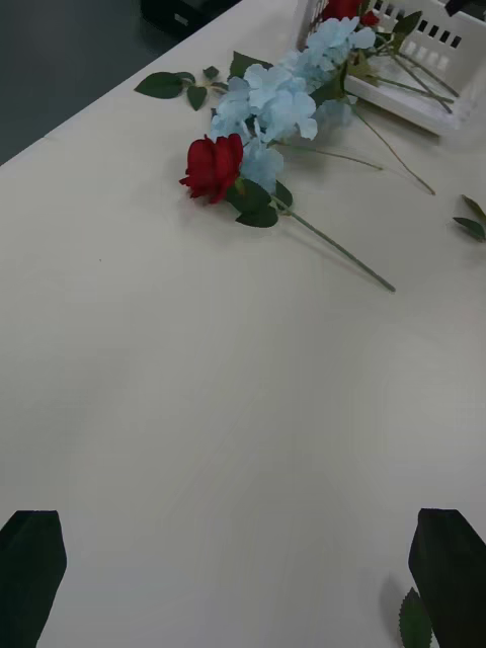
Q1. camera to the blue flower located at <268, 102> distance pls
A: 0.249 m B: 0.495 m
A1. B

Q2. Find the distance between the spot at pixel <77, 181> and the camera.
A: 0.330 m B: 0.492 m
A2. B

Q3. If I'm looking through this camera, how far away is the spot at pixel <426, 144>?
A: 2.339 m B: 0.711 m C: 1.290 m D: 0.392 m
A3. B

Q4. depth of the spot at pixel <42, 332>
A: 0.714 m B: 0.389 m
A4. B

